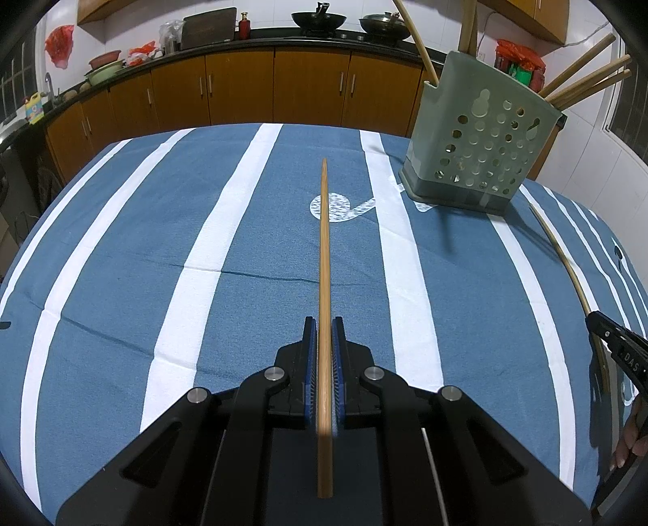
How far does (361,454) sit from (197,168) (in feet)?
0.90

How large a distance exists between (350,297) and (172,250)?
5.03 inches

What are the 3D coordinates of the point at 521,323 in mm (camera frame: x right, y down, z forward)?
(152, 46, 142)

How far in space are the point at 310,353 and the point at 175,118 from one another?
1.65 m

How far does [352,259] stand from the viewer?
0.547ft

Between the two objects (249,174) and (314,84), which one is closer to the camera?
(249,174)

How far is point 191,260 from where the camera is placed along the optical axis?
15.2cm

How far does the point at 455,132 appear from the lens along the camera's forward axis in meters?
0.16

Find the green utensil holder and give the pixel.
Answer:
[482, 133]

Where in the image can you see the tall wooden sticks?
(470, 24)

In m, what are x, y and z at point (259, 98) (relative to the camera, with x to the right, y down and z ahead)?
(-0.344, -0.887, 1.109)

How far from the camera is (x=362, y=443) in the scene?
0.313 feet

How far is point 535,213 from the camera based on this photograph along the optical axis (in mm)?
255

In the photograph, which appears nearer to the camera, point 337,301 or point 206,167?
point 337,301

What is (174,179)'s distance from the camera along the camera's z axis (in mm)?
209

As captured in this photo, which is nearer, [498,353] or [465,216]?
[498,353]

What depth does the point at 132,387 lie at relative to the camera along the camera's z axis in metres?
0.09

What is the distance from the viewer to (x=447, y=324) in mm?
140

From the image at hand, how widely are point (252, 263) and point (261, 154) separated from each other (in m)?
0.15
